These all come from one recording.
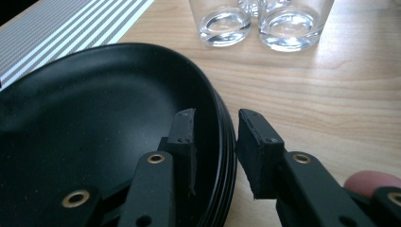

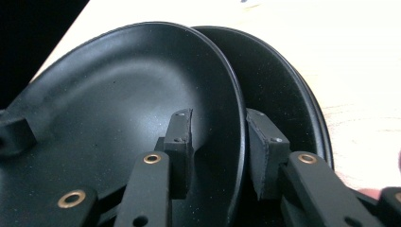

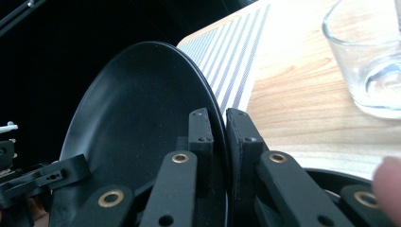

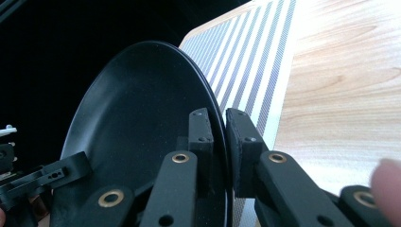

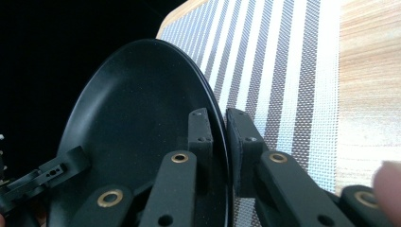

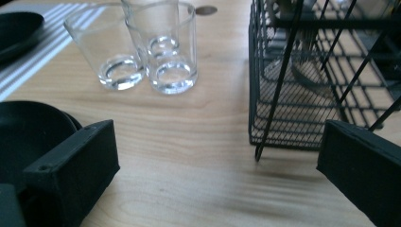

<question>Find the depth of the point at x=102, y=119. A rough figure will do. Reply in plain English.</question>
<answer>The camera is 9 inches from the point at x=102, y=119.</answer>
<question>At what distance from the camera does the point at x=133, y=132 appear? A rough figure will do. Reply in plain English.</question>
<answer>Somewhere near 9 inches.</answer>
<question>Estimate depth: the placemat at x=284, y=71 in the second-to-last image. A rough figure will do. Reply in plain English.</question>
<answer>Its depth is about 7 inches.</answer>
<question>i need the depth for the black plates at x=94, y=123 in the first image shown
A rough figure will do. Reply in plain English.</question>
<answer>It's about 7 inches away.</answer>
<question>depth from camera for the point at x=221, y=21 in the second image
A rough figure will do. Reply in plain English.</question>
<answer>It's roughly 8 inches from the lens.</answer>
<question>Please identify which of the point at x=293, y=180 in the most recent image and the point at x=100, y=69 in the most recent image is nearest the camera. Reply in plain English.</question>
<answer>Looks like the point at x=293, y=180 in the most recent image.</answer>
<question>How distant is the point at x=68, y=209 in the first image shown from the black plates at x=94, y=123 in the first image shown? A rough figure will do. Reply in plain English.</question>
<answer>About 6 inches.</answer>
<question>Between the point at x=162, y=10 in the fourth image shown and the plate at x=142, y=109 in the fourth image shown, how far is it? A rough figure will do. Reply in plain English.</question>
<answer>Looks like 52 inches.</answer>
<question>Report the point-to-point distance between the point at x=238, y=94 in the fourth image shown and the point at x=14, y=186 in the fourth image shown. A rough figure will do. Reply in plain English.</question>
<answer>It comes to 10 inches.</answer>
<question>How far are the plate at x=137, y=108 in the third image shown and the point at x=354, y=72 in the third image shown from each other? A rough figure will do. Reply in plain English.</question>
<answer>Approximately 7 inches.</answer>
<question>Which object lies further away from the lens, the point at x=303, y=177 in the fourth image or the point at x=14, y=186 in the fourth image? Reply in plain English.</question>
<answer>That would be the point at x=14, y=186 in the fourth image.</answer>
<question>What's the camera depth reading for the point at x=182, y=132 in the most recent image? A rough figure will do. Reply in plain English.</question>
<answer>The camera is 8 inches from the point at x=182, y=132 in the most recent image.</answer>
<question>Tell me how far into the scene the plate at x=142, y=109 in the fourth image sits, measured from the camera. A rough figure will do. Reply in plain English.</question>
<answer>That's 7 inches.</answer>
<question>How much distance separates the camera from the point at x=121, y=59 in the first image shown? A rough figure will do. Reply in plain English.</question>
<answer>I'd estimate 8 inches.</answer>
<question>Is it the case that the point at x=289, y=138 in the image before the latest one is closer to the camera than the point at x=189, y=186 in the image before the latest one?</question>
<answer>No.</answer>
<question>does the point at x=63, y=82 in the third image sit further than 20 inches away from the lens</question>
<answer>Yes.</answer>
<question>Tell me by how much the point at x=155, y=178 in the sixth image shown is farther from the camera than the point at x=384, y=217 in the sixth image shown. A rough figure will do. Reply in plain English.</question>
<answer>Close to 5 inches.</answer>
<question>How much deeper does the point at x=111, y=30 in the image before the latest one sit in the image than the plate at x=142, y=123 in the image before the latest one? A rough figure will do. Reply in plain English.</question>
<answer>Something like 33 inches.</answer>
